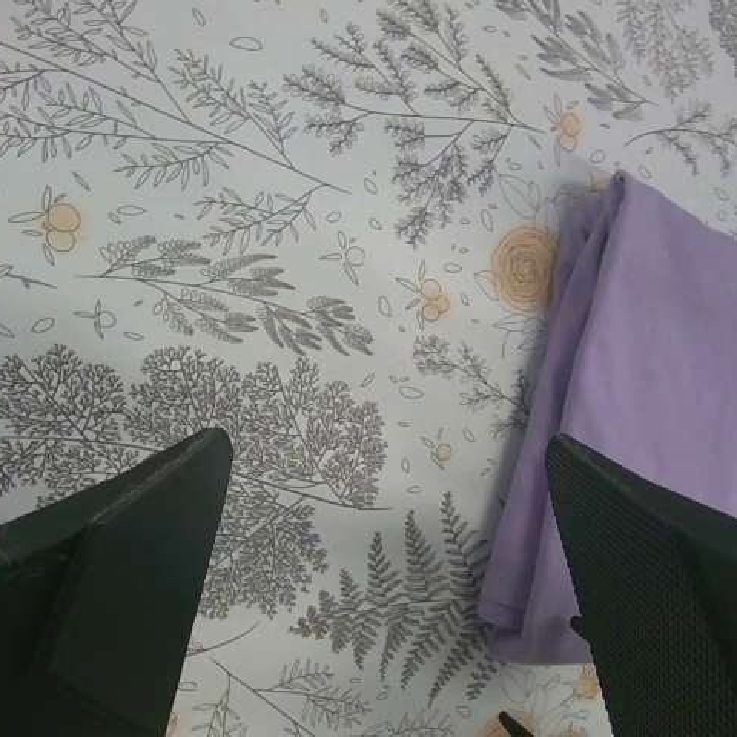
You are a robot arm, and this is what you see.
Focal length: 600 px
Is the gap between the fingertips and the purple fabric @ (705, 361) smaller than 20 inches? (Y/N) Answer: Y
